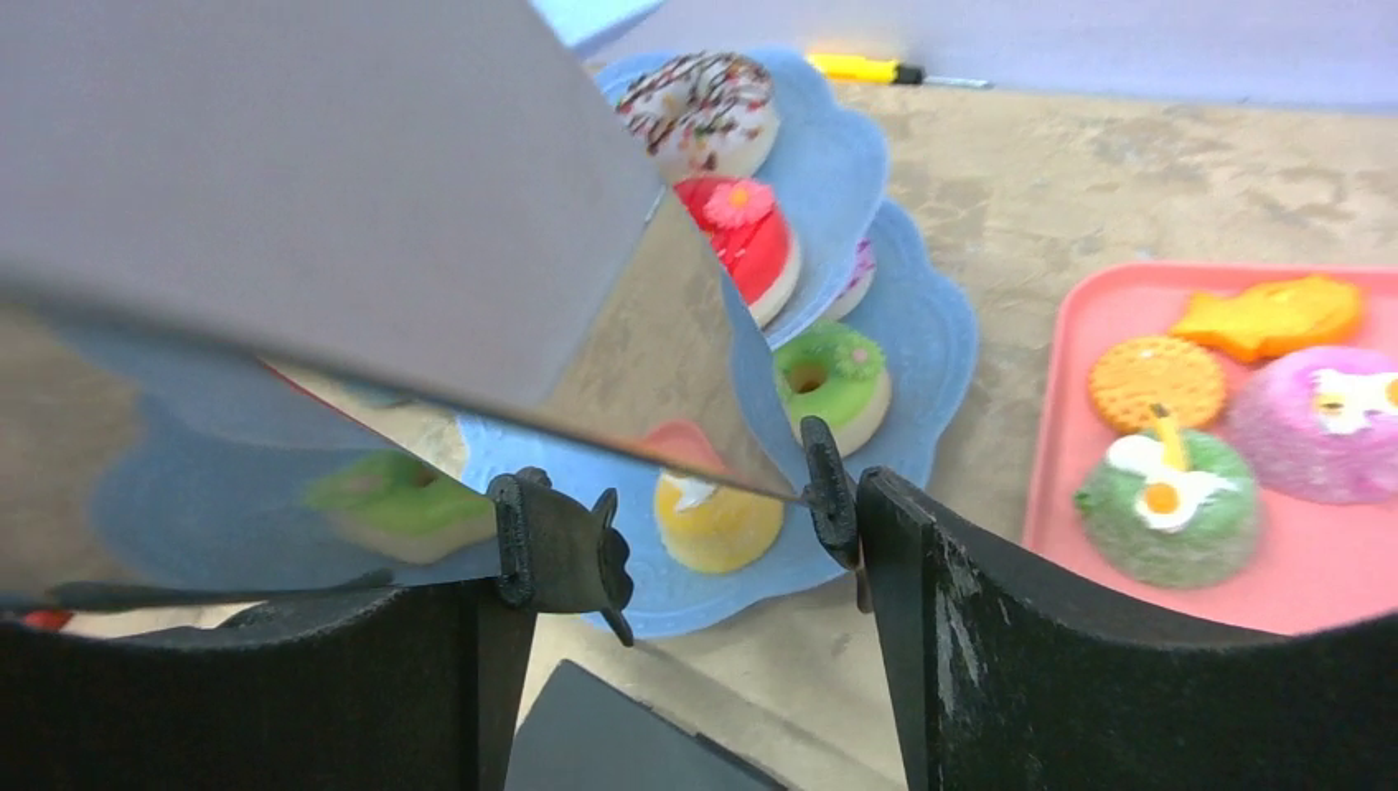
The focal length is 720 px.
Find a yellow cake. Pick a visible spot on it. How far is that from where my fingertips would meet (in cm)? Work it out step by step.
Where the fingertips would meet: pixel (704, 481), depth ≈ 15.0 cm
Yellow cake: pixel (717, 519), depth ≈ 28.0 cm
Forward = object depth - fingertip depth = 28.0 - 15.0 = 13.0 cm
Right of the fingertips ≈ 0.4 cm
Down from the fingertips ≈ 2.8 cm
Total distance = sqrt(forward^2 + right^2 + down^2) = sqrt(13.0^2 + 0.4^2 + 2.8^2) = 13.3 cm
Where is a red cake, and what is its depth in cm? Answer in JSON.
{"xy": [745, 239], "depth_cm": 21.9}
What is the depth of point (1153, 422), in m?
0.268
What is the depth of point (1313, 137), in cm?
32.8
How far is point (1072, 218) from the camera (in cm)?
34.7
